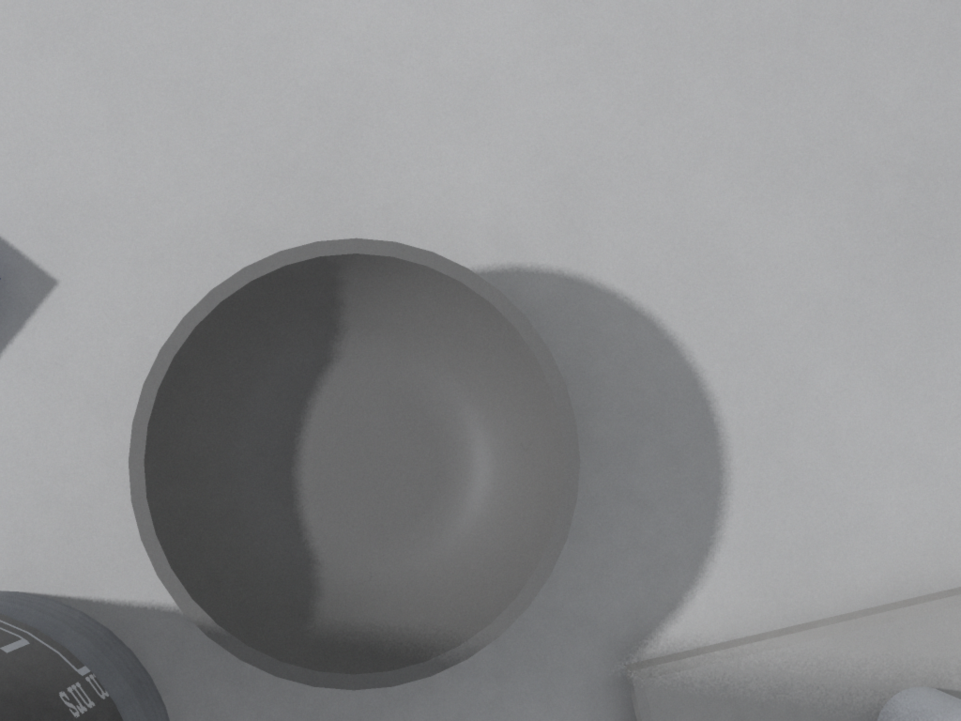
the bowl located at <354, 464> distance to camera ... 34.7 cm.
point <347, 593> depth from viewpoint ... 34.3 cm.
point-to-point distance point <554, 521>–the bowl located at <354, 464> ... 4.8 cm.
